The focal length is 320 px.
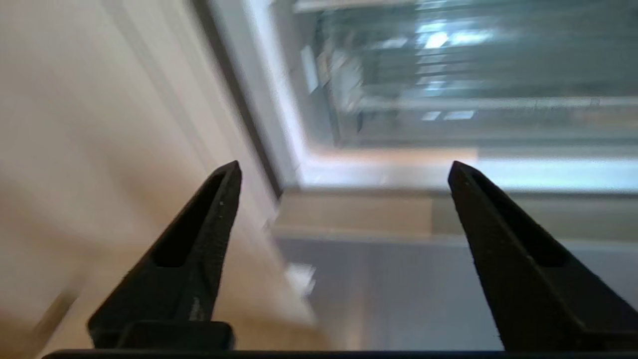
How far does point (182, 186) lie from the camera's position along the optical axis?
1.639ft

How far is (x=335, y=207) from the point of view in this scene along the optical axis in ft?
1.354

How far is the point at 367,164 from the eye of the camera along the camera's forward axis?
396mm

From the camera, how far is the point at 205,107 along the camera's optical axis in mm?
376

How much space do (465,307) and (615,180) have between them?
260 mm

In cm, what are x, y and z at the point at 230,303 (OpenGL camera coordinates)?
(-24.8, -33.8, -86.1)

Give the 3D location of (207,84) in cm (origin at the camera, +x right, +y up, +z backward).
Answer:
(-12.5, 10.0, -35.4)

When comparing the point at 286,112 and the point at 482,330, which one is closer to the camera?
the point at 286,112

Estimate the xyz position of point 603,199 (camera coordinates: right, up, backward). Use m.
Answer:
(0.314, -0.027, -0.366)

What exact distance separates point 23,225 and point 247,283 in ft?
1.591

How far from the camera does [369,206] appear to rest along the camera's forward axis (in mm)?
406

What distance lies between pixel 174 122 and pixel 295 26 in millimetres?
203

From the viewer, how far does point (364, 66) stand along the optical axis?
1.099ft

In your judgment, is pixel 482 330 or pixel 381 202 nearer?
pixel 381 202

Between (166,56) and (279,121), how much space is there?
0.130m

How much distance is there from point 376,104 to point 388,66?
49mm

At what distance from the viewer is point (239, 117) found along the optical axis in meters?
0.391

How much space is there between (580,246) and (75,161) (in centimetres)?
67.0

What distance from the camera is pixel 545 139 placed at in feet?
1.197

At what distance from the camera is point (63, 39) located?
33.2cm
